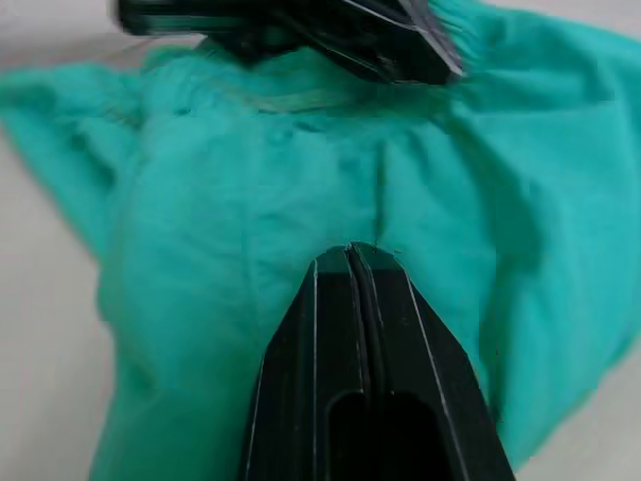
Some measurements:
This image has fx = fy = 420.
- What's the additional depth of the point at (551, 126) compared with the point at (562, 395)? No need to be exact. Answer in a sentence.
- The range offset of the point at (551, 126) beyond the point at (562, 395) is 33 mm.
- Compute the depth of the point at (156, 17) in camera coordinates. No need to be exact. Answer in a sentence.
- From the viewpoint of this photo, the point at (156, 17) is 138 mm away.
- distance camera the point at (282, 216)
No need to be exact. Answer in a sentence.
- Relative to the camera, the point at (282, 216) sits at a depth of 108 mm.
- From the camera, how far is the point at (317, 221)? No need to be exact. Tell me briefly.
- The point at (317, 221) is at a depth of 109 mm.
